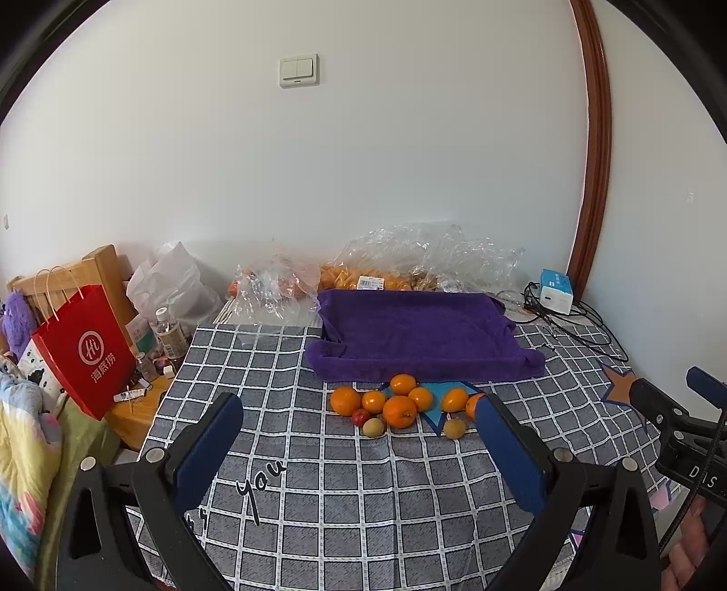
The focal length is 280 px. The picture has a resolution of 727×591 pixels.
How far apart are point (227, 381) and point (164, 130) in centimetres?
66.8

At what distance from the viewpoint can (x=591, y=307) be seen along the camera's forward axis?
0.619 metres

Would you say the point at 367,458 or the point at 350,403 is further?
the point at 350,403

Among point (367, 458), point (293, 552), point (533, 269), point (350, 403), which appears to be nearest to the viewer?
point (293, 552)

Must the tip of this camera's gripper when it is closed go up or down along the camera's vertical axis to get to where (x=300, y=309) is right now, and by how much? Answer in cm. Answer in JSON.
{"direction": "up", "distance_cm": 4.5}

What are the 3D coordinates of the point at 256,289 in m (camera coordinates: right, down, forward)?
(-0.201, -0.051, 0.519)

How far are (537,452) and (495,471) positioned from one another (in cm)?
26.8

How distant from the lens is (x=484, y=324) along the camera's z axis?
1.677 feet

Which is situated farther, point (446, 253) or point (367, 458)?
point (446, 253)

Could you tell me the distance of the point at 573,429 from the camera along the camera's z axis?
29.4cm

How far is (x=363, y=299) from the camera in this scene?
54.7 centimetres

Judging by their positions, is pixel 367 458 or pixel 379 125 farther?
pixel 379 125

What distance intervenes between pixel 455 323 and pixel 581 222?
54.8 centimetres

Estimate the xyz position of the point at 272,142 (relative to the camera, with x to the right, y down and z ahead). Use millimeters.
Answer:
(-201, -398, 533)

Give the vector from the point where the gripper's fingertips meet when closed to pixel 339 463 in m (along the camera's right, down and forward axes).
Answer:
(-0.023, 0.132, 0.154)

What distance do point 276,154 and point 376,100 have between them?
0.260m

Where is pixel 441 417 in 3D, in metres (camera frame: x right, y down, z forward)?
(0.109, 0.135, 0.344)

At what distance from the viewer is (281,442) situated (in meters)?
0.307

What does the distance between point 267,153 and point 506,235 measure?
24.89 inches

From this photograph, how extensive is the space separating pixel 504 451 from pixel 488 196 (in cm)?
67.5

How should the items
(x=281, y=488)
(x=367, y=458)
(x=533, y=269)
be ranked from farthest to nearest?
1. (x=533, y=269)
2. (x=367, y=458)
3. (x=281, y=488)

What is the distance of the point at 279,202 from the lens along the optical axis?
2.006 feet

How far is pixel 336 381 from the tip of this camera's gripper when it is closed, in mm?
274

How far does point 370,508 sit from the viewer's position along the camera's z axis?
0.241 m

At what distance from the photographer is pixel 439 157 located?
55.5cm

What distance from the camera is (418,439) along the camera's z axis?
31.6 centimetres

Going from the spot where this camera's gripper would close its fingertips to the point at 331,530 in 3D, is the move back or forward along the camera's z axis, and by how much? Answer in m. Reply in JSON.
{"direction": "forward", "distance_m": 0.090}
